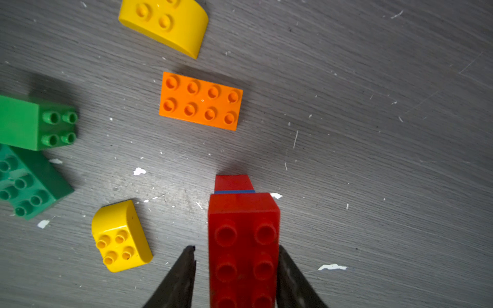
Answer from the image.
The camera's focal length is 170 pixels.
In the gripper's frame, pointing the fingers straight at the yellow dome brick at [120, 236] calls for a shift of 10.4 cm left and 3.9 cm down.
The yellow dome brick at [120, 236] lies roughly 11.9 cm from the fingertips.
